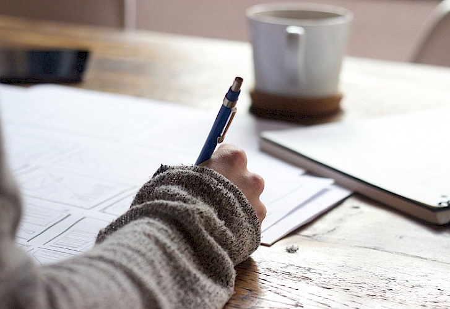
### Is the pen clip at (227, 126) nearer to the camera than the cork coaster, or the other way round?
the pen clip

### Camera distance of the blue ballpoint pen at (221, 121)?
59.9 centimetres

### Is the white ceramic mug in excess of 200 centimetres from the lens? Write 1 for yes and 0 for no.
0

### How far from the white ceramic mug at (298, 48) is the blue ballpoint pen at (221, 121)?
28.8 centimetres

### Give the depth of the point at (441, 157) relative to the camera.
72.9 centimetres

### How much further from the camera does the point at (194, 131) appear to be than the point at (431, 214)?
19.8 centimetres

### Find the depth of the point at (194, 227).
52.3 centimetres

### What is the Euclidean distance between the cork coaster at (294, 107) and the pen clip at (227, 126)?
30.8 centimetres

